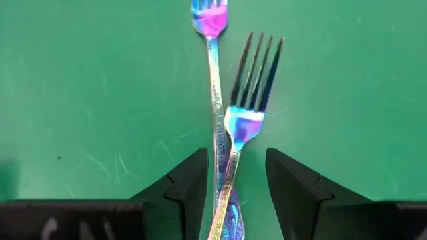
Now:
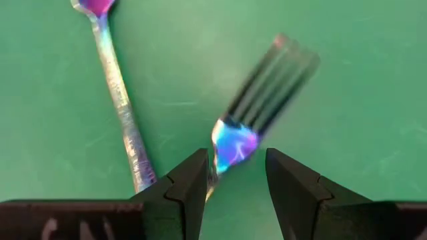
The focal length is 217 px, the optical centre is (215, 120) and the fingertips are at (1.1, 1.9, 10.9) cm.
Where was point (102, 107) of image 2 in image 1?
[201, 109]
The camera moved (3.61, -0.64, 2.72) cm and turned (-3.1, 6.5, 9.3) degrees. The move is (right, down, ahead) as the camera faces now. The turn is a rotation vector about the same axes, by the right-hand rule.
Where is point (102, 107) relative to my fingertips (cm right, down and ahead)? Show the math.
In image 1: (201, 109)
Lens distortion: small
Corrected for the turn = (201, 109) rotated by (3.1, -6.5, -9.3) degrees = (173, 101)
Shift in x = 173 - 102 = 71 px
Pixels from centre = 173 - 215 = -42 px
Depth = (focal length · move right - pixels from centre · move ahead) / shift = (217 · 3.61 - (-42) · 2.72) / 71 = (783.37 - (-114.24)) / 71 = 897.61 / 71 = 12.6 cm
Right of the camera = (x - centre x) · depth / focal length = (102 - 215) · 12.6 / 217 = -6.6 cm
Down from the camera = (y - centre y) · depth / focal length = (107 - 120) · 12.6 / 217 = -0.8 cm
Offset = (right, down, depth) - fingertips = (-6.6, -0.8, 12.6) - (1.1, 1.9, 10.9) = (-7.7, -2.7, 1.7) cm
Would the fingertips close on that exact spot? no
